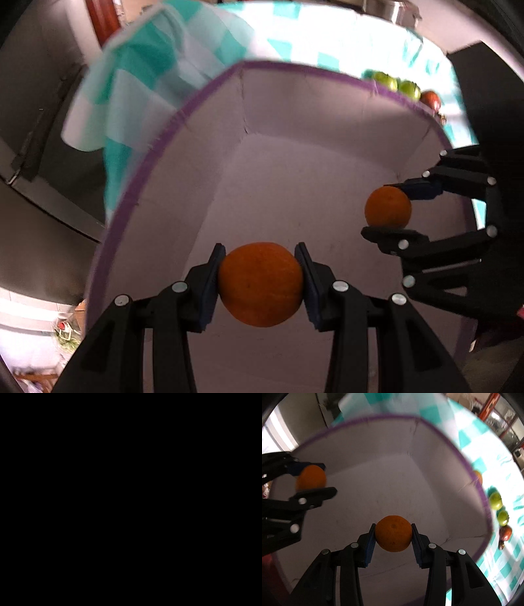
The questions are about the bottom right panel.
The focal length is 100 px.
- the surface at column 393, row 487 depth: 204 millimetres
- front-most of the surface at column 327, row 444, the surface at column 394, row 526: The surface at column 394, row 526
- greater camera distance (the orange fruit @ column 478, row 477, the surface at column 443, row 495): The surface at column 443, row 495
